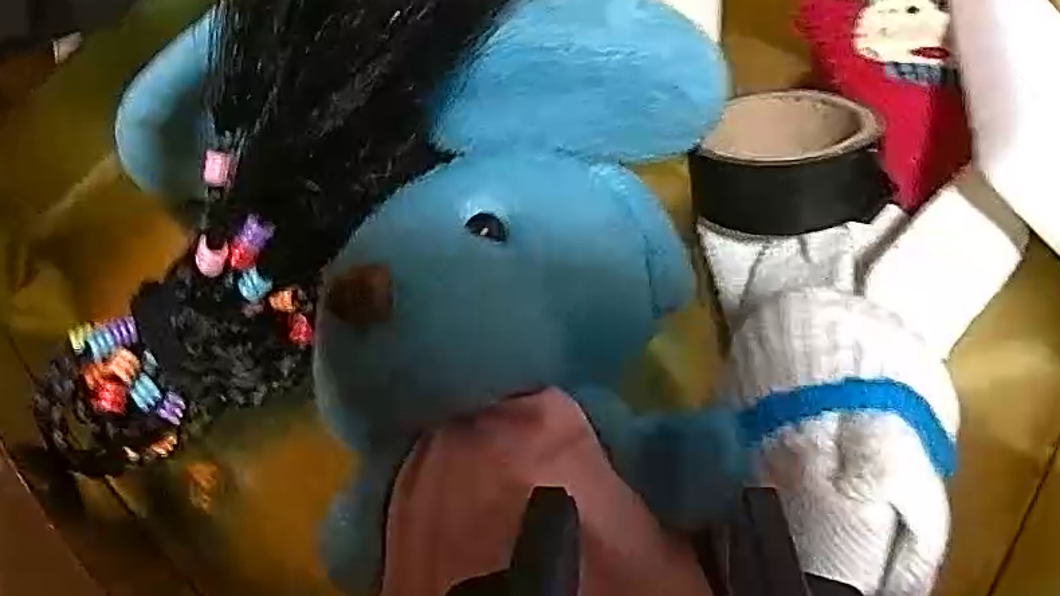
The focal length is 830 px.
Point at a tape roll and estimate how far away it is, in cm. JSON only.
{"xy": [786, 163], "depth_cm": 17.2}
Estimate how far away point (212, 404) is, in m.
0.17
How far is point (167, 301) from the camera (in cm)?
16.0
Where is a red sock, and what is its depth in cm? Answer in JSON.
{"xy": [868, 6], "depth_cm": 19.9}
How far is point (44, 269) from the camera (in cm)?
20.7
